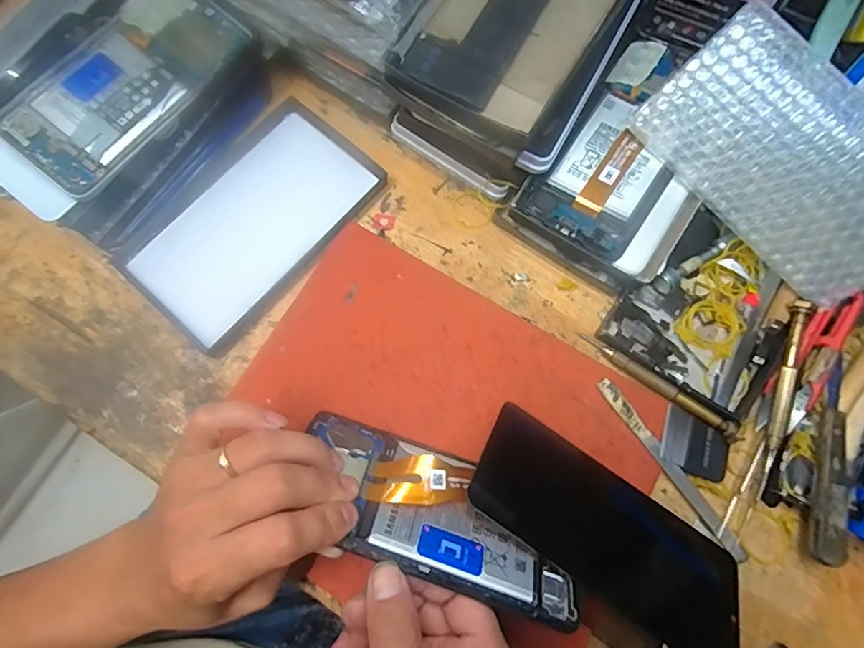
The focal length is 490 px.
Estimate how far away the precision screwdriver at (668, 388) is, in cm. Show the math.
Edge pixels: (582, 334), (737, 435)
Real span across the view ≈ 11.7 cm
Span in the image = sqrt((737 - 582)^2 + (435 - 334)^2) = 185 px
Depth = focal length * real span / span in the image = 490 * 11.7 / 185 = 31.0 cm
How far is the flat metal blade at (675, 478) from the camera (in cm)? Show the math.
Edge pixels: (597, 382), (742, 563)
Real span across the view ≈ 14.3 cm
Span in the image = sqrt((742 - 597)^2 + (563 - 382)^2) = 232 px
Depth = focal length * real span / span in the image = 490 * 14.3 / 232 = 30.2 cm
